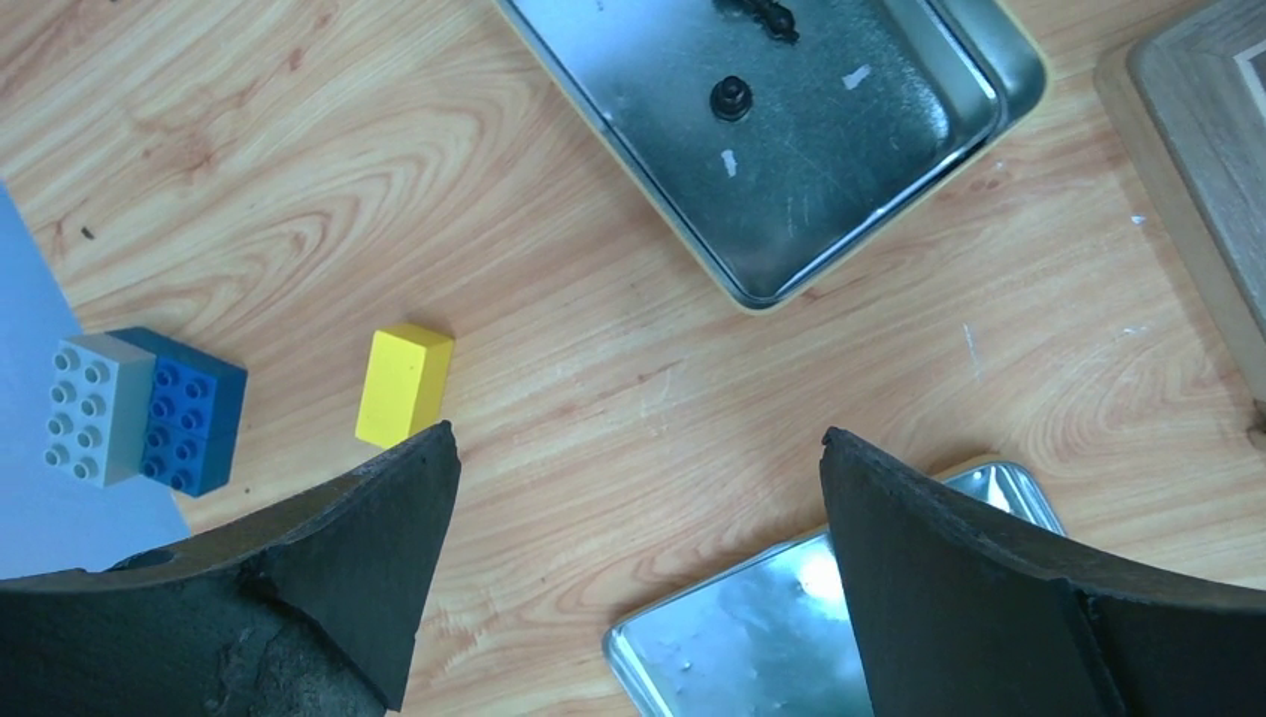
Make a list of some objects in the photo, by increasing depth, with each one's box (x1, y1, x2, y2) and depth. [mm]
black screw: [711, 76, 752, 122], 231 mm
metal tray: [499, 0, 1045, 311], 245 mm
yellow block: [355, 324, 454, 450], 268 mm
metal tray: [603, 462, 1064, 717], 281 mm
light blue toy brick: [45, 335, 155, 487], 284 mm
dark blue toy brick: [109, 327, 248, 439], 297 mm
dark blue toy brick: [142, 420, 236, 497], 305 mm

